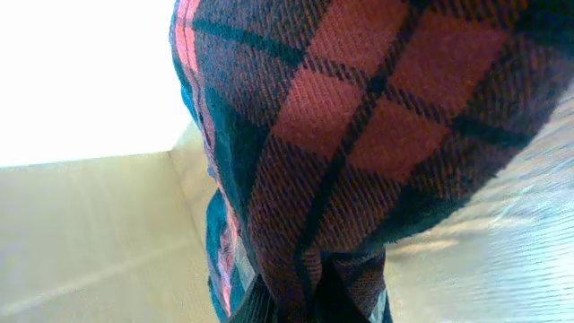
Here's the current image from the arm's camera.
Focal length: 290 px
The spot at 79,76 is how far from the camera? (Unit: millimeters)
359 mm
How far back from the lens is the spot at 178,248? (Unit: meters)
0.564 m
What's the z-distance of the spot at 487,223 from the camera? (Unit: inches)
9.5 in
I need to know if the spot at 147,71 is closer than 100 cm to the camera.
Yes
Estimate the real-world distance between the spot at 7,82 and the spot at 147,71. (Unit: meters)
0.148 m
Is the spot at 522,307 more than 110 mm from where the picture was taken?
Yes
